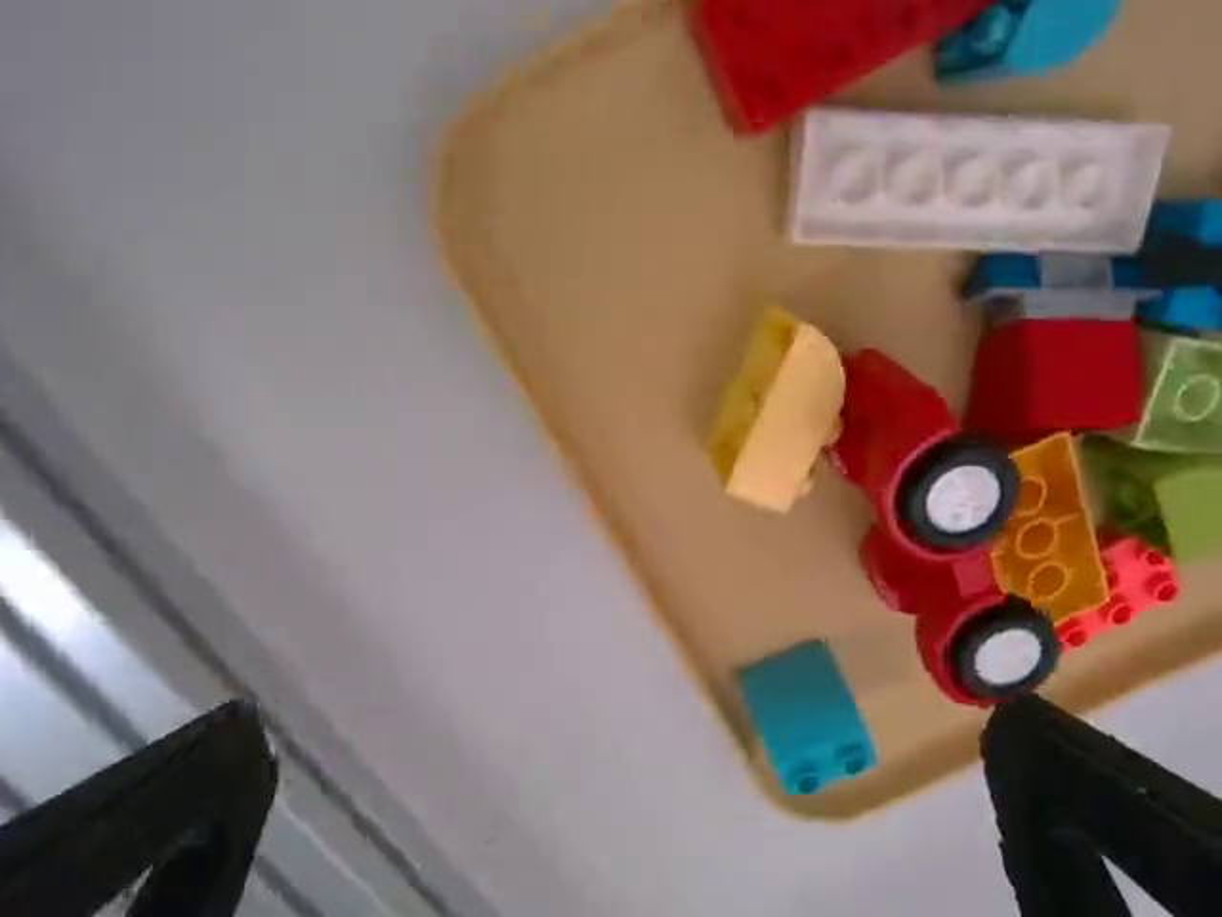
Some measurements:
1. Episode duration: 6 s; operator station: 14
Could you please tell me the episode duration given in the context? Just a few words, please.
6 s
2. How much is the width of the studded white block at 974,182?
Something like 3 centimetres.
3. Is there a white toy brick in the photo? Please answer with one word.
Yes
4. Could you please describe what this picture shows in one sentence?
A shallow tan tray on a pale surface holds colourful toy building bricks and a red wheeled toy piece, with dark gripper fingers visible at the bottom corners.
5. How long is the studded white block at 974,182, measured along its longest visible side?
I'd put the studded white block at 974,182 at 10 centimetres.
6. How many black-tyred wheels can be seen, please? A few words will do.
Two wheels
